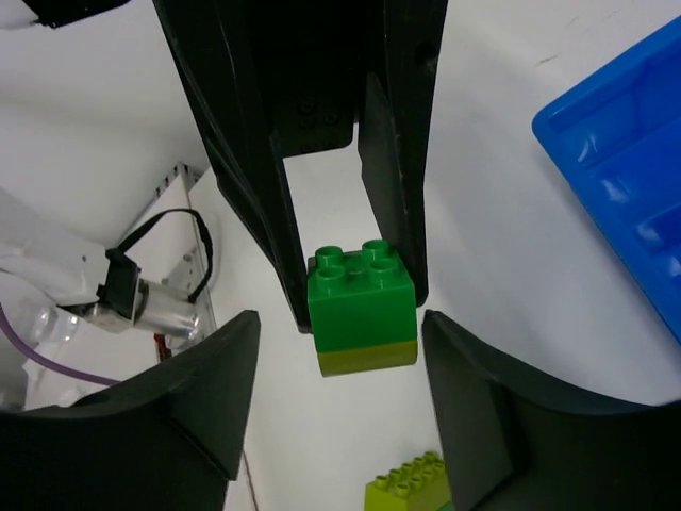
how far is the hand from the green brick at pixel <360, 292> at the finger tips
Answer in a sentence.
Measured from the fingertips, the green brick at pixel <360, 292> is 3.1 centimeters away.
